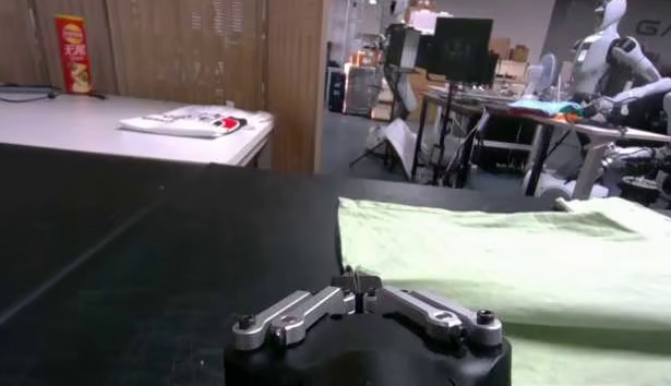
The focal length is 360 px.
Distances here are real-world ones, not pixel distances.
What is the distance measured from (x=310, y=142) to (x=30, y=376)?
0.853m

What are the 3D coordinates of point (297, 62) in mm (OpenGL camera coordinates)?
(-109, 373, -1029)

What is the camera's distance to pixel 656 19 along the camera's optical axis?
6.268 metres

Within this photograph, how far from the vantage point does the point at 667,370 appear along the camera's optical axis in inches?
9.25

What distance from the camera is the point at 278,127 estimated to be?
3.886ft

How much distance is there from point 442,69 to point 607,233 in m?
1.885

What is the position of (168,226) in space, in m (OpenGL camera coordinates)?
(-0.169, -0.034, -0.364)

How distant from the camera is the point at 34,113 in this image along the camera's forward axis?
2.505ft

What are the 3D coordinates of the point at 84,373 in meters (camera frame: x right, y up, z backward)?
(-0.139, -0.100, -0.198)

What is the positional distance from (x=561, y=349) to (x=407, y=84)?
364.8cm

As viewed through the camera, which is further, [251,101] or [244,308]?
[251,101]

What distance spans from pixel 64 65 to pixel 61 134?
522 mm

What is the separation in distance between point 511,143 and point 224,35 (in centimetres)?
345.2

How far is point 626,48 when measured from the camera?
223.8cm

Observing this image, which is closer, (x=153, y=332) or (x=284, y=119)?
(x=153, y=332)

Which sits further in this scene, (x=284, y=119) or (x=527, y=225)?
(x=284, y=119)

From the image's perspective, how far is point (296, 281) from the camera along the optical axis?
0.978 ft

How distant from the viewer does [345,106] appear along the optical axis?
6.430m

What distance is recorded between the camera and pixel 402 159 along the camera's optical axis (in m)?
3.162

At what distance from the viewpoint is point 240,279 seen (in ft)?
0.958

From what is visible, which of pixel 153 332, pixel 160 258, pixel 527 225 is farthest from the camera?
pixel 527 225

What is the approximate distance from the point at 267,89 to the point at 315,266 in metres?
1.111

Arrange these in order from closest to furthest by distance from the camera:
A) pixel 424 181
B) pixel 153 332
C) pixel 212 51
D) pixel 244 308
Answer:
pixel 153 332 < pixel 244 308 < pixel 212 51 < pixel 424 181
